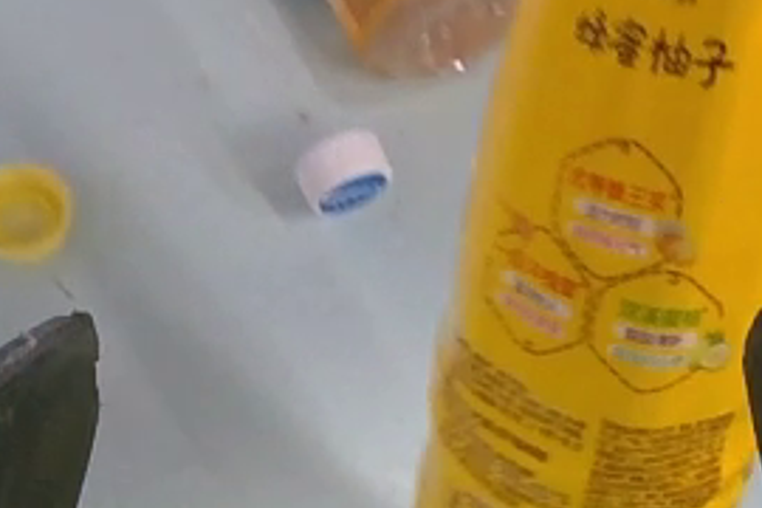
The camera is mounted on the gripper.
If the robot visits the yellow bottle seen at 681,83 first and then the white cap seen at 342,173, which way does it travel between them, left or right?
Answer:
Left.
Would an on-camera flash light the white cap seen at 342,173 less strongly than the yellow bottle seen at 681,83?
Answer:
Yes.
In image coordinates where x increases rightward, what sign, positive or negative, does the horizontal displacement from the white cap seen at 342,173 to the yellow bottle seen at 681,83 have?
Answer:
Positive.
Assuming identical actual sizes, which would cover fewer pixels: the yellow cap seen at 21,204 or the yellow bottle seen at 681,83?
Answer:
The yellow cap.
